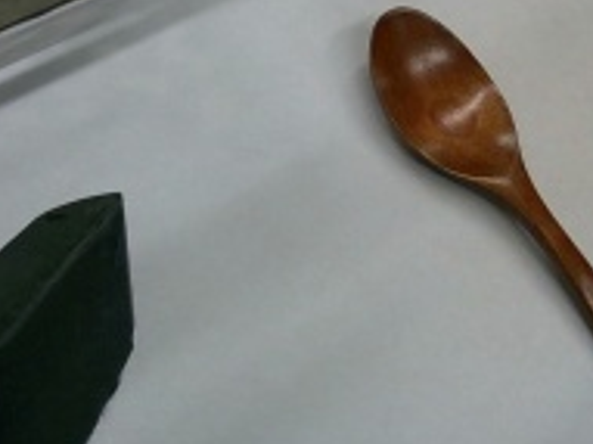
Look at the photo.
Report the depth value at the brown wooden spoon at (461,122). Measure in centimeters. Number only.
21.6
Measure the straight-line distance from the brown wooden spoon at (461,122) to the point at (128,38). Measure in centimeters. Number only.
11.4
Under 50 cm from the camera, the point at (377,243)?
yes
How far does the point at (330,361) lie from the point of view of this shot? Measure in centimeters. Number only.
19.7
